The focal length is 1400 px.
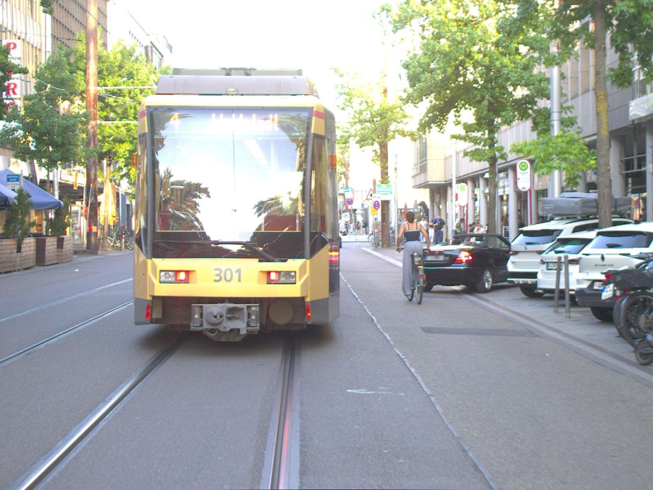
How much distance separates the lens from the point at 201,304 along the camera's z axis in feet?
53.7

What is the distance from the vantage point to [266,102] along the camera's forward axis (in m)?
16.1

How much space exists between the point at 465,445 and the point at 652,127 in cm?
3202

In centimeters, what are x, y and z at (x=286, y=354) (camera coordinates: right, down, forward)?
(-46, 125, 1607)

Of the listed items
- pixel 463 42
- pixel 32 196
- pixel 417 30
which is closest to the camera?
pixel 463 42

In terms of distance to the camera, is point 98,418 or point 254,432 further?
point 98,418

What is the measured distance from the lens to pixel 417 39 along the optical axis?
39691 millimetres

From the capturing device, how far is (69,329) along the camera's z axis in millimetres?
20112

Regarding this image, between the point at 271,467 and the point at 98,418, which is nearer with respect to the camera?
the point at 271,467

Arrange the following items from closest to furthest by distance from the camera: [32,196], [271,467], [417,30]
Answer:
[271,467]
[417,30]
[32,196]

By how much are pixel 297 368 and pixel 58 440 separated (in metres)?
5.04

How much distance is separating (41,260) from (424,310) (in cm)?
2282

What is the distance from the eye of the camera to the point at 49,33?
73.7m

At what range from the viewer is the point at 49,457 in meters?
9.26

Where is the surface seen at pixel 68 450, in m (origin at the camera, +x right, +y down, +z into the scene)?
(-1.76, 1.39, 9.57)

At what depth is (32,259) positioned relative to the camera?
143ft

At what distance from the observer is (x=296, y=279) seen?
1552cm

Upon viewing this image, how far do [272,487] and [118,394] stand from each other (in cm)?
469

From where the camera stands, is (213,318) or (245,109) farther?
(245,109)

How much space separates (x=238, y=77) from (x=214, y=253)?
2348 mm

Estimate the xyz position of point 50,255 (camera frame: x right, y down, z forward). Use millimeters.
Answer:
(-9540, 377, 48404)

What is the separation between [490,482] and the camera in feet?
27.8

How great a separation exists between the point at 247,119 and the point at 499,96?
22283mm
